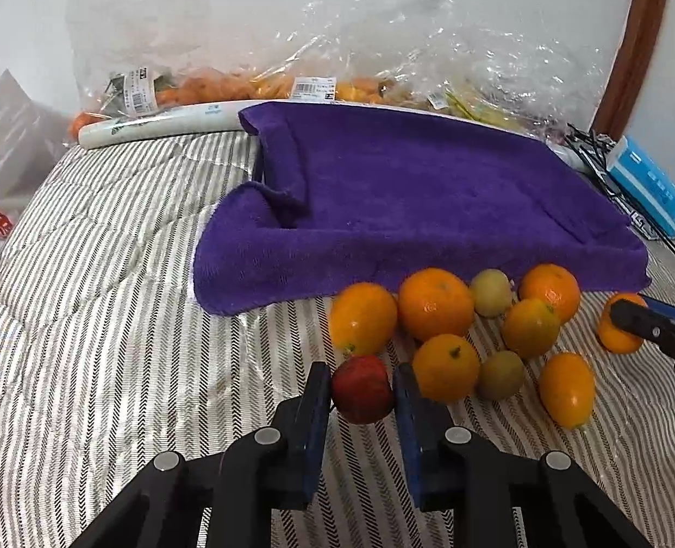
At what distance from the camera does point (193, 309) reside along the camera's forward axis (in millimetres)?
170

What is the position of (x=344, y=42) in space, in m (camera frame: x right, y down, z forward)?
(0.003, -0.298, 0.354)

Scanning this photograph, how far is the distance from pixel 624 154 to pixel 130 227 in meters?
0.576

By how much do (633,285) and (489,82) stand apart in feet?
1.051

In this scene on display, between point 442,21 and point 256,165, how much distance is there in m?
0.373

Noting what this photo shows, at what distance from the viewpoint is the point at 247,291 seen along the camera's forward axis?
0.168 meters

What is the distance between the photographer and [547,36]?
393 millimetres

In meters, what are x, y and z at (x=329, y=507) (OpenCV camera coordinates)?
(-0.005, 0.092, 0.109)

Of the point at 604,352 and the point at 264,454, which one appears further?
the point at 604,352

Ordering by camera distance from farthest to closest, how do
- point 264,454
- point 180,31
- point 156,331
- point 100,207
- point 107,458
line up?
point 180,31 > point 100,207 > point 156,331 > point 107,458 > point 264,454

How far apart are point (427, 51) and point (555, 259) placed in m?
0.343

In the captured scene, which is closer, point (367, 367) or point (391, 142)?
point (367, 367)

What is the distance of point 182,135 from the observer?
315mm

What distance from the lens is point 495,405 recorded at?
14.7cm

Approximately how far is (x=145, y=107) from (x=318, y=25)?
0.755 feet

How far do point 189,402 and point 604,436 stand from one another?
0.225 metres

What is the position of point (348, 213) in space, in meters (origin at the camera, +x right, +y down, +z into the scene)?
(0.007, -0.042, 0.231)

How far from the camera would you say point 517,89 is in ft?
1.196

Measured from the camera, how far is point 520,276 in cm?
19.1

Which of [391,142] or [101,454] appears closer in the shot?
[101,454]

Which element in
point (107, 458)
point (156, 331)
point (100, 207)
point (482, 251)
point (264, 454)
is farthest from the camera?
point (100, 207)

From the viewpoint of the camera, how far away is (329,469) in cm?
12.1

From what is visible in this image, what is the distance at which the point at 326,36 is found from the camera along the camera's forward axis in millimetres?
346
